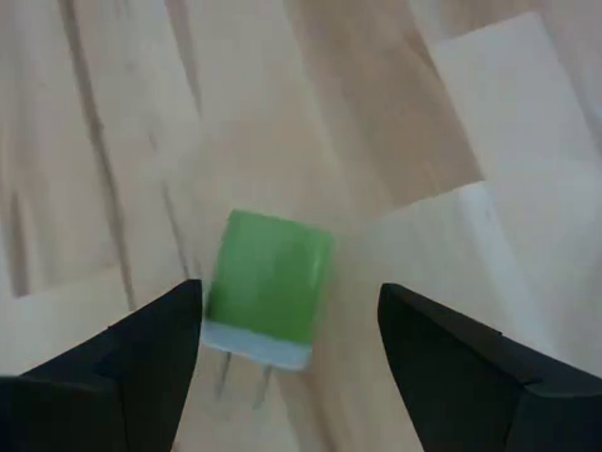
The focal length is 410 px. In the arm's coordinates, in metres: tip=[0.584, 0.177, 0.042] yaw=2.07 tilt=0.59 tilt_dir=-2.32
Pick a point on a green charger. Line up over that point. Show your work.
Green charger: at (267, 288)
Spot straight below the gripper: (292, 301)
Offset right in the picture ~ -0.005 m
Offset up in the picture ~ 0.003 m
Picture right, in the arm's axes = (cos(yaw), sin(yaw)) = (cos(2.07), sin(2.07)) = (-0.479, 0.878)
Picture up, in the arm's axes = (-sin(yaw), cos(yaw)) = (-0.878, -0.479)
Move = offset right * picture right + offset up * picture up = -0.005 * (-0.479, 0.878) + 0.003 * (-0.878, -0.479) = (0.000, -0.006) m
Target = tip + move = (0.584, 0.177) + (0.000, -0.006) = (0.584, 0.171) m
Length of the move = sqrt(0.000**2 + (-0.006)**2) = 0.006 m
Lined up already (within 0.02 m)? 0.006 < 0.02, so yes
